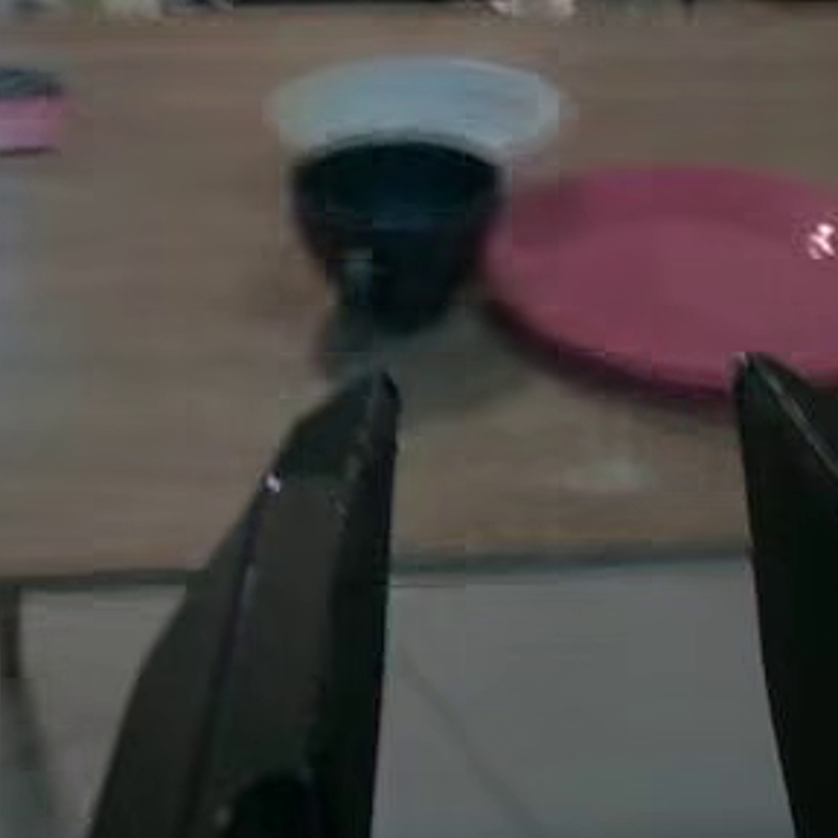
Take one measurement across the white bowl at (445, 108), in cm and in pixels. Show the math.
Physical span: about 14.6 cm
Edge pixels: (272, 101), (559, 113)
Apparent span = sqrt((559 - 272)^2 + (113 - 101)^2) = 287 px
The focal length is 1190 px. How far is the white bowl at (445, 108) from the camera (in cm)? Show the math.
Depth = focal length * physical span / apparent span = 1190 * 14.6 / 287 = 60.5 cm
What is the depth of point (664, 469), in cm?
41.6
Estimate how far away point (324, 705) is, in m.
0.07
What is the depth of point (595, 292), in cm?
51.9
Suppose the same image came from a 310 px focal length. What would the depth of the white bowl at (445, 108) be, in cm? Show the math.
Depth = focal length * physical span / apparent span = 310 * 14.6 / 287 = 15.8 cm
